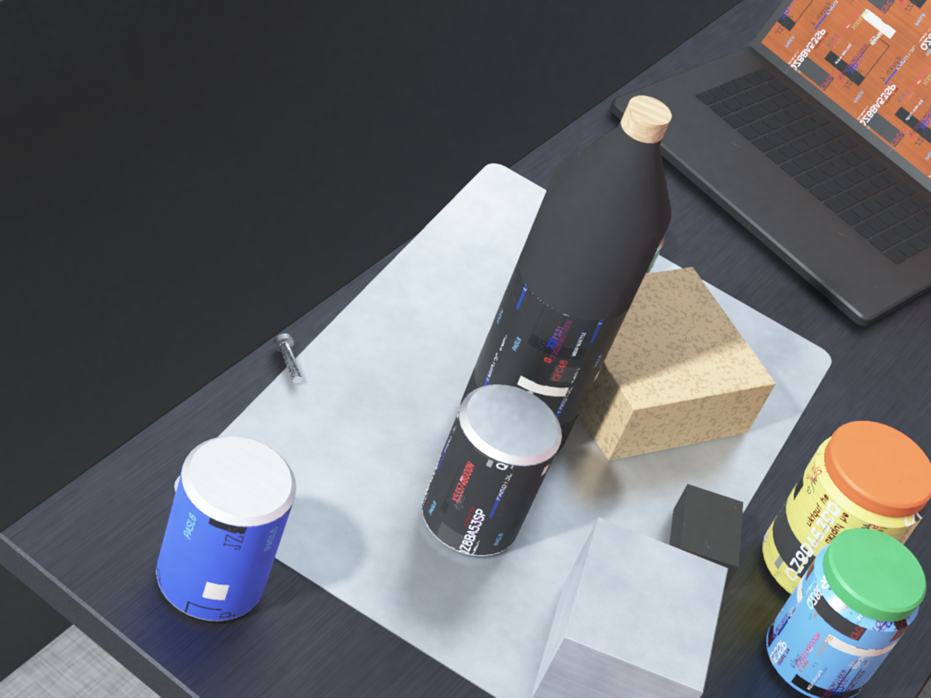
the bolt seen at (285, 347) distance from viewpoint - 1.40 m.
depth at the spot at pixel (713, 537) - 1.36 m.
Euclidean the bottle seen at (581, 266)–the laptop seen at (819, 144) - 0.61 m.
